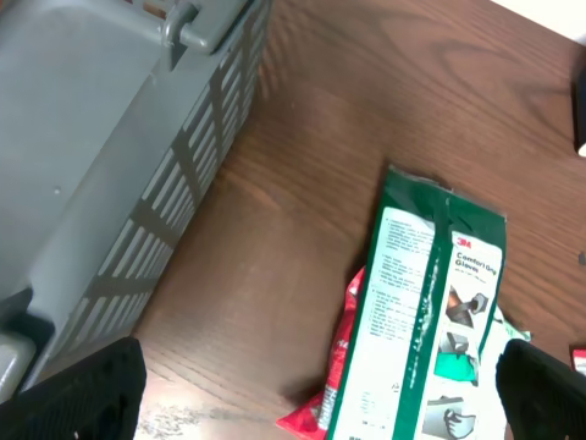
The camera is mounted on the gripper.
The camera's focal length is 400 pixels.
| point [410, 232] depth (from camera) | 36.0 cm |
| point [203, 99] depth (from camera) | 20.0 cm |
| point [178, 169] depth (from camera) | 21.9 cm |
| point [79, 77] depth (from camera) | 39.8 cm |
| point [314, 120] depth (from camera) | 41.8 cm |
